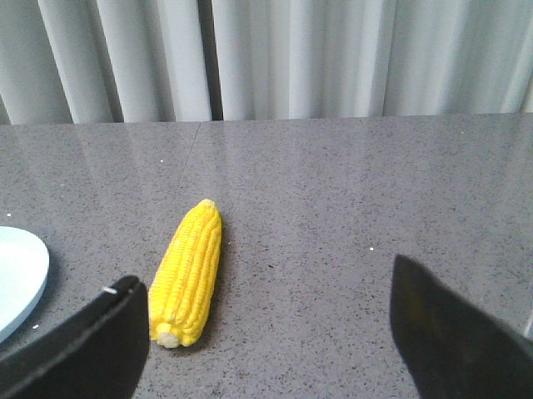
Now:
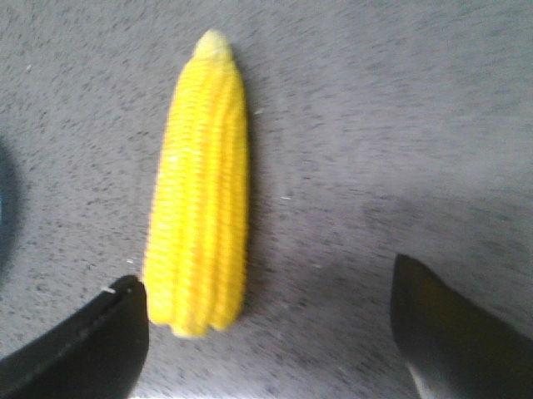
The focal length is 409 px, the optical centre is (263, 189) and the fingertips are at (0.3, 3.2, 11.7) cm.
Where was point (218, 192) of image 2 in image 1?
[201, 259]
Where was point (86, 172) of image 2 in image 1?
[109, 271]
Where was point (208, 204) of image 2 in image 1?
[194, 263]
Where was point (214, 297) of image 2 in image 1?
[190, 307]
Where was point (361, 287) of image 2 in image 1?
[284, 332]
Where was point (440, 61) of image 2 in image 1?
[337, 224]
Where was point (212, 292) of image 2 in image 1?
[190, 304]
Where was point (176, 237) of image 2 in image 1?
[172, 274]
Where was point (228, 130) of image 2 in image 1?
[211, 236]
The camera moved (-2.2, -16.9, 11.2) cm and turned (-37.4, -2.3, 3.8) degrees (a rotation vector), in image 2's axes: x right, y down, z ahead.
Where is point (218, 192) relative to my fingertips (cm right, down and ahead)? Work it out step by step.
In image 1: (201, 259)
Lens distortion: small
With the camera's turn undone = (201, 259) rotated by (37.4, 2.3, -3.8) degrees = (208, -21)
Shift in y = -21 - 192 = -213 px
Pixels from centre = -21 - 189 = -210 px
Depth = (focal length · move down - pixels from centre · move ahead) / shift = (409 · (-16.9) - (-210) · 11.2) / (-213) = (-6912.1 - (-2352)) / (-213) = -4560.1 / (-213) = 21.4 cm
Right of the camera = (x - centre x) · depth / focal length = (218 - 263) · 21.4 / 409 = -2.4 cm
Down from the camera = (y - centre y) · depth / focal length = (192 - 189) · 21.4 / 409 = 0.2 cm
Offset = (right, down, depth) - fingertips = (-2.4, 0.2, 21.4) - (0.3, 3.2, 11.7) = (-2.7, -3.0, 9.7) cm
Between the fingers? no
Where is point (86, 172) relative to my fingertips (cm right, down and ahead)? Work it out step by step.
In image 1: (109, 271)
Lens distortion: small
With the camera's turn undone = (109, 271) rotated by (37.4, 2.3, -3.8) degrees = (113, 1)
Shift in y = 1 - 172 = -171 px
Pixels from centre = 1 - 189 = -188 px
Depth = (focal length · move down - pixels from centre · move ahead) / shift = (409 · (-16.9) - (-188) · 11.2) / (-171) = (-6912.1 - (-2105.6)) / (-171) = -4806.5 / (-171) = 28.1 cm
Right of the camera = (x - centre x) · depth / focal length = (86 - 263) · 28.1 / 409 = -12.2 cm
Down from the camera = (y - centre y) · depth / focal length = (172 - 189) · 28.1 / 409 = -1.2 cm
Offset = (right, down, depth) - fingertips = (-12.2, -1.2, 28.1) - (0.3, 3.2, 11.7) = (-12.5, -4.4, 16.4) cm
Between the fingers? no
